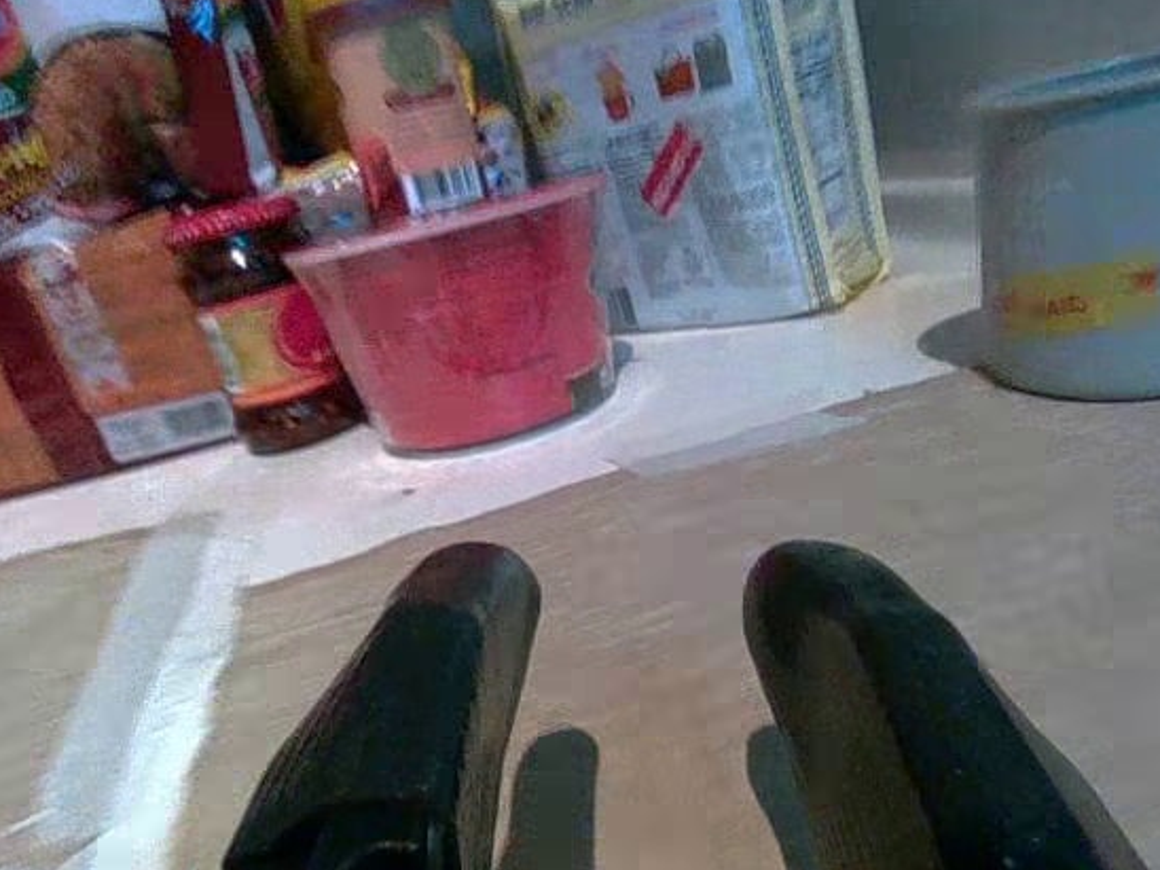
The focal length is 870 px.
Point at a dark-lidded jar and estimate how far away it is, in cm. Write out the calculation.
Location: (286, 384)
Edge pixels: (226, 207), (302, 444)
Apparent span = sqrt((302 - 226)**2 + (444 - 207)**2) = 249 px
Real span ~ 10.6 cm
Depth = focal length * real span / apparent span = 870 * 10.6 / 249 = 37.0 cm
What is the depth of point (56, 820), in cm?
16.8
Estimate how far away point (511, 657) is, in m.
0.096
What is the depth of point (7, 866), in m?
0.158
